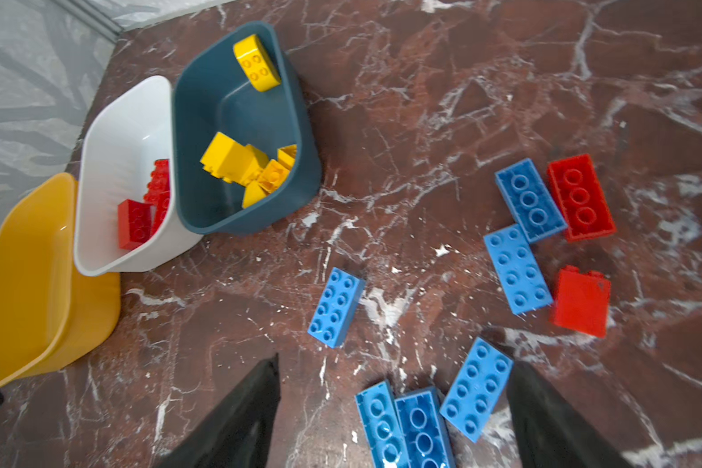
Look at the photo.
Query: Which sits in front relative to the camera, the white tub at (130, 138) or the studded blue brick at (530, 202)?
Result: The studded blue brick
